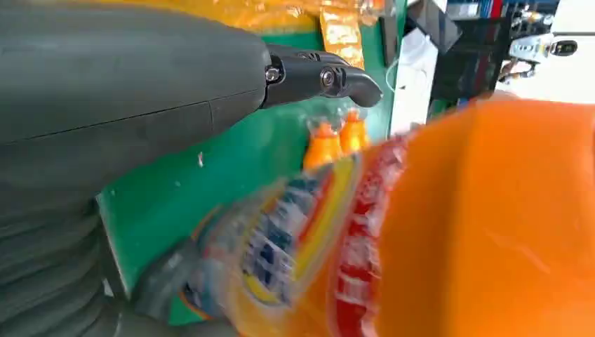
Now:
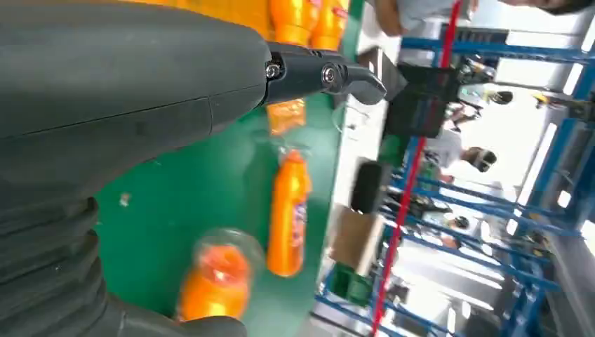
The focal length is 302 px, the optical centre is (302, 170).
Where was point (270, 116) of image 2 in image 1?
hidden
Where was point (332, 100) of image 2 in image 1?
[385, 55]
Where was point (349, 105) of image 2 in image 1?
[402, 63]
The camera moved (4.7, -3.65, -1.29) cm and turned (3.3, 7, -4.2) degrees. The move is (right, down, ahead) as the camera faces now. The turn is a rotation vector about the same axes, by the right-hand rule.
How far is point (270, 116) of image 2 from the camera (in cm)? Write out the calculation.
In image 1: hidden, so can't triangulate
Depth ≈ 45.9 cm
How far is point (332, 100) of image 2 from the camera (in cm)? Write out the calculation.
In image 1: (385, 55)
Lens distortion: small
Corrected for the turn = (385, 55) rotated by (-3.3, -7, 4.2) degrees = (352, 82)
Parallax in x = 352 − 332 = 20 px
Pixels from centre = 352 − 302 = 50 px
Depth = (focal length × move right − pixels from centre × move ahead) / parallax = (302 × 4.7 − 50 × (-1.29)) / 20 = (1419.4 − (-64.5)) / 20 = 1483.9 / 20 = 74.2 cm
